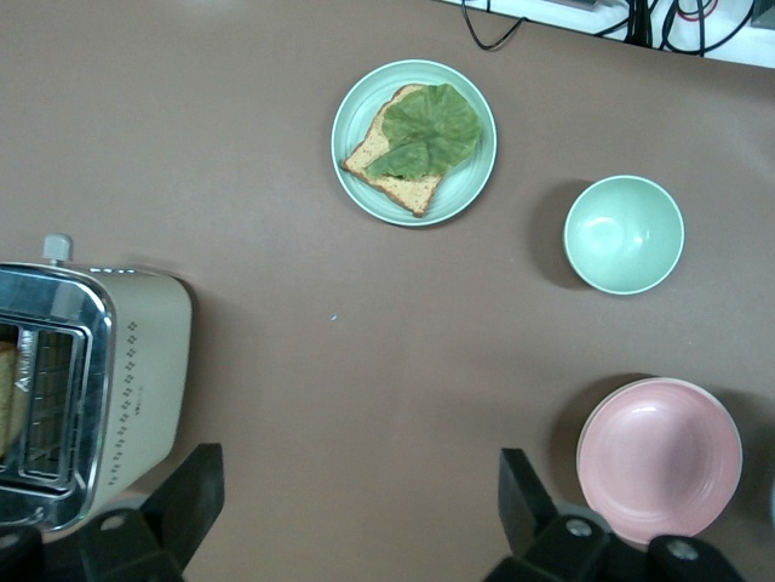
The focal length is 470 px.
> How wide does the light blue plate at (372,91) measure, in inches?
Approximately 7.8 inches.
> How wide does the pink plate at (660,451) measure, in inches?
Approximately 7.4 inches.
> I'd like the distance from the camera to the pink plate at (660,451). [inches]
That's 22.4 inches.
